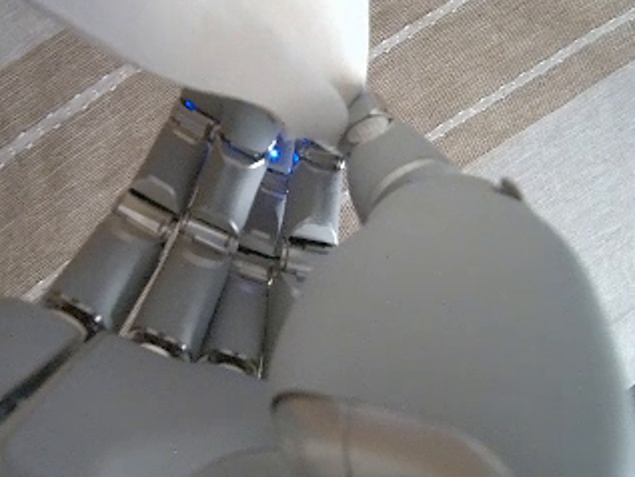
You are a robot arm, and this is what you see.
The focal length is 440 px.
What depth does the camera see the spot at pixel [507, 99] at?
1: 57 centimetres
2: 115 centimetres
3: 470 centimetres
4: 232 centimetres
1
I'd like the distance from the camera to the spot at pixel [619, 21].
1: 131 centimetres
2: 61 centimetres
2
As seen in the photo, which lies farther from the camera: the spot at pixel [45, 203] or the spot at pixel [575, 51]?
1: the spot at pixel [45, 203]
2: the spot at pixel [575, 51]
2
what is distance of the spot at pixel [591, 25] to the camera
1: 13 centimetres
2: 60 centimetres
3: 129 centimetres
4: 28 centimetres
2
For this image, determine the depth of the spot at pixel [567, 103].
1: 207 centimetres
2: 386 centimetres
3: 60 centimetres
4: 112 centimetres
3
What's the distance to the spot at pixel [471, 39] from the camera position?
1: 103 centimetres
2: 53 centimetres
2
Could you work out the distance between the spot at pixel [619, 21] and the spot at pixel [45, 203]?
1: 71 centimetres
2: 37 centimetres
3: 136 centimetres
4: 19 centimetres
1
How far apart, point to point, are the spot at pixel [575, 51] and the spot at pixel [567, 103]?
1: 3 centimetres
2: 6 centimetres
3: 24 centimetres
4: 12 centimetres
2
